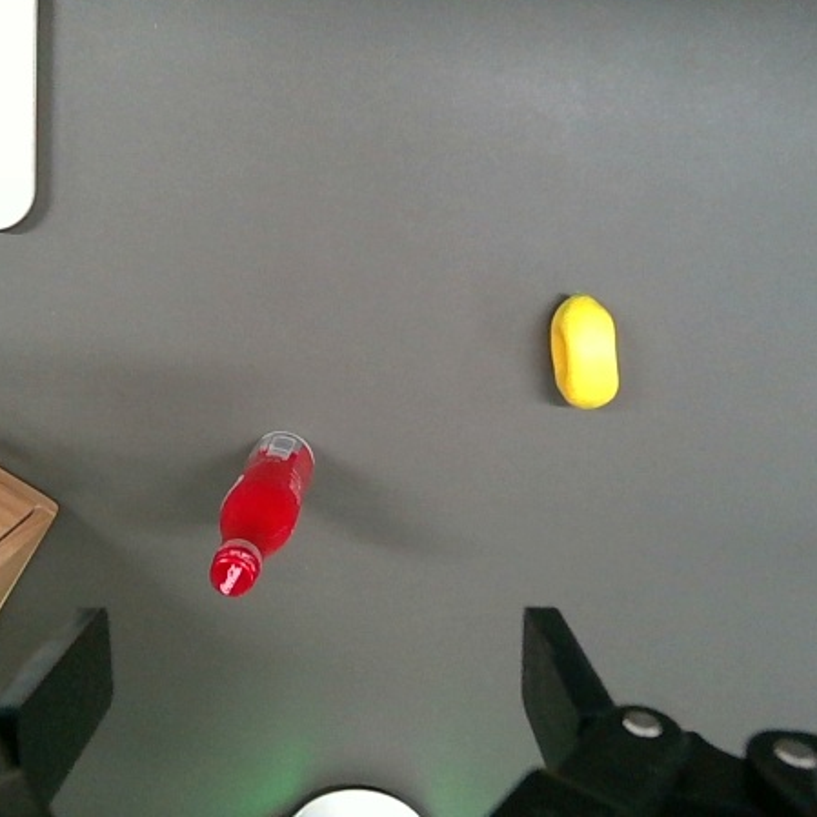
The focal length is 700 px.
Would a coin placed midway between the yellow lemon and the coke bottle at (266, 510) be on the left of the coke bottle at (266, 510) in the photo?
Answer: No.
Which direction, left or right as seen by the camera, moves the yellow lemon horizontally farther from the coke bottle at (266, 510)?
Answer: Right.
